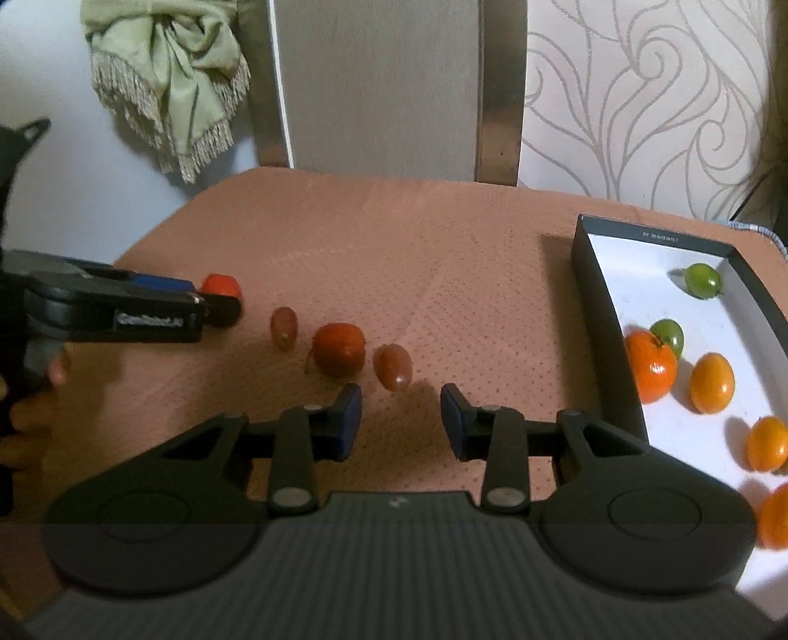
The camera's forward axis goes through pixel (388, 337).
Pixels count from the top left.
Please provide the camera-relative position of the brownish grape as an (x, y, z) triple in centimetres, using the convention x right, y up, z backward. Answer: (-0.3, -3.3, -19.1)
